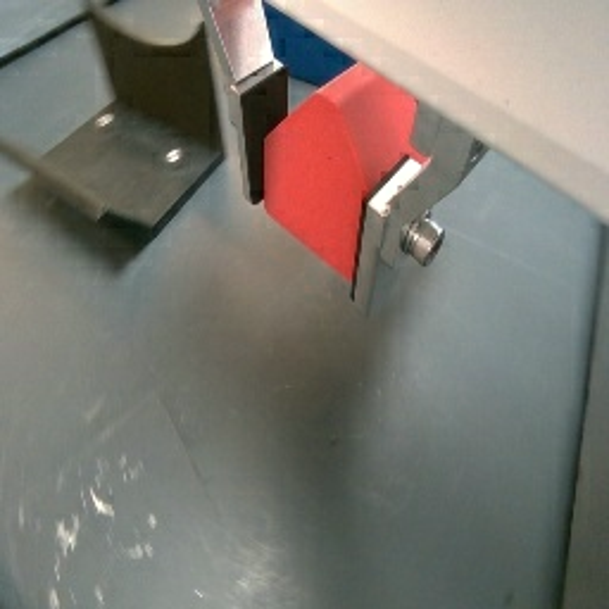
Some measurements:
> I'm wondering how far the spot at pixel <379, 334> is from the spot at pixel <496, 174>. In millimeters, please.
Somewhere around 144 millimeters.
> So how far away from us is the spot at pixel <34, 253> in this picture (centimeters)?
I'd say 24.1 centimeters.
